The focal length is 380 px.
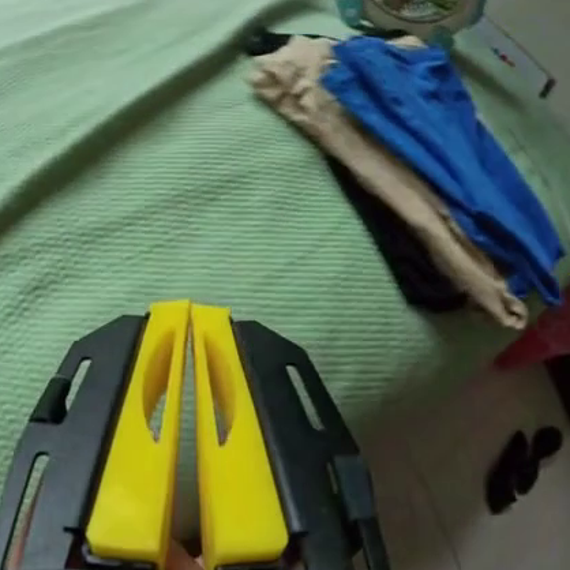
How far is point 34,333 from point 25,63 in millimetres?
376

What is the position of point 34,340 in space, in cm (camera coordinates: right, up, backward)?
(-20.0, -4.2, -26.2)

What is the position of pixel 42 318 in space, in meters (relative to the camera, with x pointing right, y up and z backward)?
(-0.198, -0.024, -0.273)

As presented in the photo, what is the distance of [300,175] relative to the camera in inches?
16.44

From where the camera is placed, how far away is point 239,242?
35.9 cm

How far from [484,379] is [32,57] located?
132.6 centimetres

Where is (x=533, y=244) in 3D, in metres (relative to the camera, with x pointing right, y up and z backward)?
(0.251, 0.044, -0.352)

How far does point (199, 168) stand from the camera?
381 mm

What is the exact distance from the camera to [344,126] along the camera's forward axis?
407 millimetres

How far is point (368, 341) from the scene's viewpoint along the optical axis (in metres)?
0.362

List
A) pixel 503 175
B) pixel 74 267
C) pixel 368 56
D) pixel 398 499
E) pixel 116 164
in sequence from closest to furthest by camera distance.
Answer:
pixel 74 267 < pixel 116 164 < pixel 368 56 < pixel 503 175 < pixel 398 499

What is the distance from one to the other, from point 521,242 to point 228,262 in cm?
28.4

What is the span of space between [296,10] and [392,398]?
0.653 m

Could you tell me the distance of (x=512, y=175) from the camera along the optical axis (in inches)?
19.60

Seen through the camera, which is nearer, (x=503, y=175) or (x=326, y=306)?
(x=326, y=306)

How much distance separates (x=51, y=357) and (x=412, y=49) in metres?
0.601

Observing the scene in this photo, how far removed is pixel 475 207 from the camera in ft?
1.182

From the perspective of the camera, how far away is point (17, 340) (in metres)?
0.257

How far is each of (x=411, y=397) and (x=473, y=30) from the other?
3.719 feet

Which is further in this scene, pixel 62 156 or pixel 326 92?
pixel 326 92

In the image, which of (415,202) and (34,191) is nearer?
(34,191)

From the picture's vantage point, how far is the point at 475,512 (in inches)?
36.47

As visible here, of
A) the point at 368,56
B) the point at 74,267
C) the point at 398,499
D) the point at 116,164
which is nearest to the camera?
the point at 74,267
